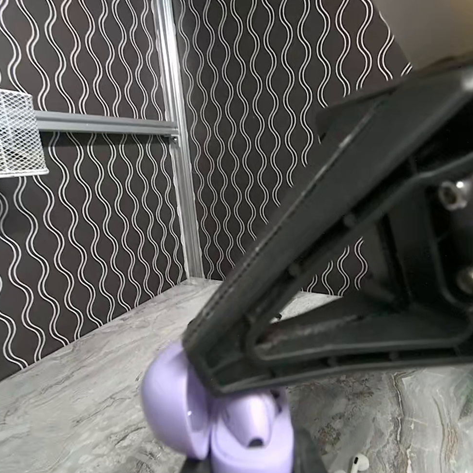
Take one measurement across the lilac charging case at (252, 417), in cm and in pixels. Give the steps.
Real size ≈ 2.8 cm
Edges: (195, 460), (286, 393)
Size in the image = √((286 − 195)² + (460 − 393)²) = 113 px
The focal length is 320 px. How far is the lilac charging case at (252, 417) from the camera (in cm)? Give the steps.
Distance = focal length × real size / size in the image = 320 × 2.8 / 113 = 7.9 cm
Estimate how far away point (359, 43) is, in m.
0.64
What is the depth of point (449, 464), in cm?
34.6
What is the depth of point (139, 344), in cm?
63.3
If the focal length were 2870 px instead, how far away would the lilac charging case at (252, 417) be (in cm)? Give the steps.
Distance = focal length × real size / size in the image = 2870 × 2.8 / 113 = 71.1 cm
